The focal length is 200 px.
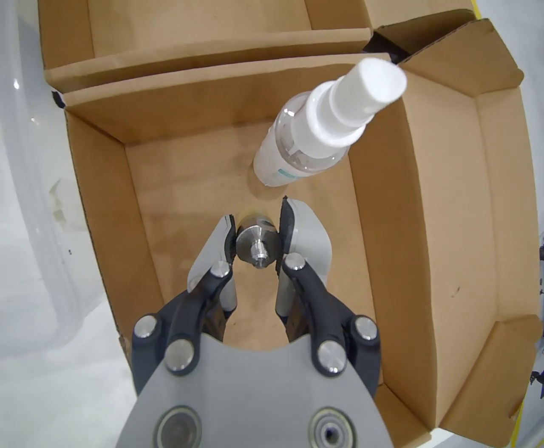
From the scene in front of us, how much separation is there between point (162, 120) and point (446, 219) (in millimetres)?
242

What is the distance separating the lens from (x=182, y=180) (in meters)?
0.180

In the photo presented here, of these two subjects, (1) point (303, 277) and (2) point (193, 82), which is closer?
(1) point (303, 277)

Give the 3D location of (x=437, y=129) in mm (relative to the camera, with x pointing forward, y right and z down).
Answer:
(162, 147, -73)

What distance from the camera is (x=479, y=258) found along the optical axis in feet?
0.684

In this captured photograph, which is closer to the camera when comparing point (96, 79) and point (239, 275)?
point (96, 79)

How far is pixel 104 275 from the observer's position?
11.5cm

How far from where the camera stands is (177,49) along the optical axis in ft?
0.380

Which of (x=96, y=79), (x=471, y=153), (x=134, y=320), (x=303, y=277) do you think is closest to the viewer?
(x=303, y=277)

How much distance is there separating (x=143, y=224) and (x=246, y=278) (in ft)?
0.340

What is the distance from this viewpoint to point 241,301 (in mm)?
192

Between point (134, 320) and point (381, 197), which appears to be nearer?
point (134, 320)

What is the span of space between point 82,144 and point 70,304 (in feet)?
0.306

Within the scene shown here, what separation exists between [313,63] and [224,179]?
4.39 inches

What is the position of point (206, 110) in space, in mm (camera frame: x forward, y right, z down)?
(151, -43, -79)

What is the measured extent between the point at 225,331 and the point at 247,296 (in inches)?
1.56

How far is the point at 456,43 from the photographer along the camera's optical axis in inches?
4.80

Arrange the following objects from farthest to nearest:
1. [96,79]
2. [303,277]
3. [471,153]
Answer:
[471,153] → [96,79] → [303,277]

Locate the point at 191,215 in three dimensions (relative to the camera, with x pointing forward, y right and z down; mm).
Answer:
(182, -66, 0)

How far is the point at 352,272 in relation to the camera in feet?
0.690

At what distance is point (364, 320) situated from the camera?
7.1 centimetres

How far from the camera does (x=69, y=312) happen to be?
0.277 feet

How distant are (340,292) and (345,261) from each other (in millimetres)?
34
